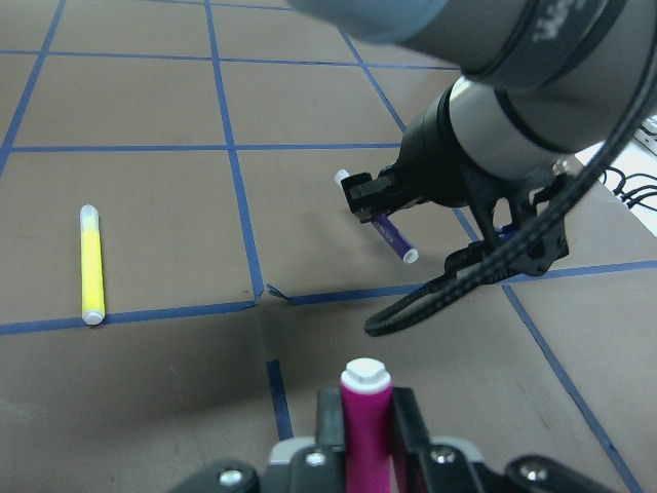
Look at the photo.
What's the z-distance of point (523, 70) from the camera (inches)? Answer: Estimated at 6.7 in.
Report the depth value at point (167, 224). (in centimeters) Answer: Close to 46.3 cm.
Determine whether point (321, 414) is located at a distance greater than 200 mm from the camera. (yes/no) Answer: No
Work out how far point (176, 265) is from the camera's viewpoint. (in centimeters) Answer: Looks like 42.7 cm.
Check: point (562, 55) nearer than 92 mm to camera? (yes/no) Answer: No
